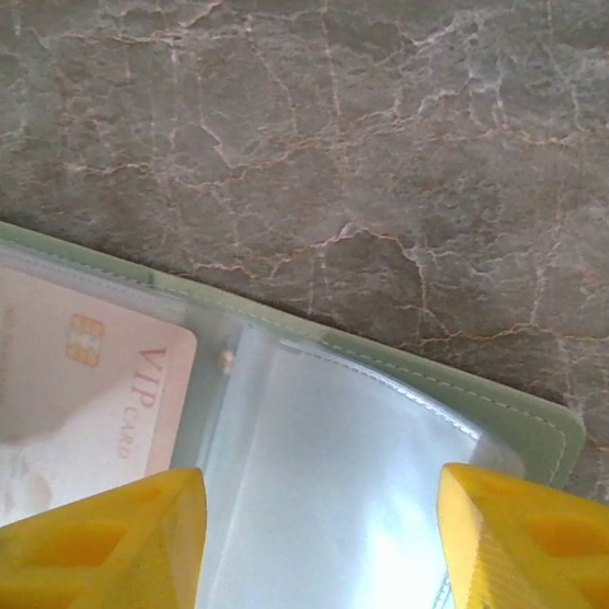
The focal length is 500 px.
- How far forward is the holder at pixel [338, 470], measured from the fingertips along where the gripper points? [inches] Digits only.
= 0.7
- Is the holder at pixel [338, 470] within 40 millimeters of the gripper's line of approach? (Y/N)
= Y
